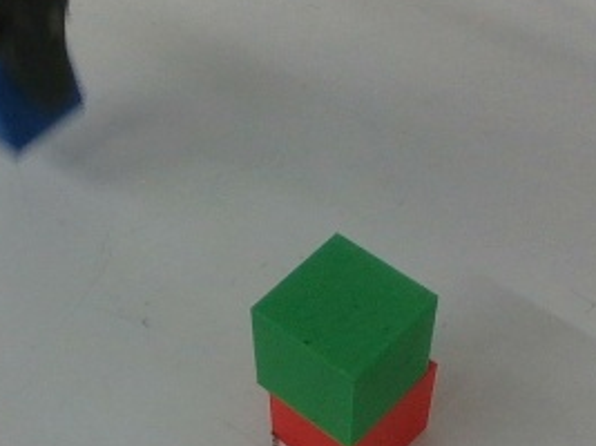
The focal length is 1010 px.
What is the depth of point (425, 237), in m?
0.523
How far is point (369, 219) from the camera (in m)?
0.531
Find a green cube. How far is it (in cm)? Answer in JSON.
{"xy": [344, 320], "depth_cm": 37.7}
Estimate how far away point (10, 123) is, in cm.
50.0
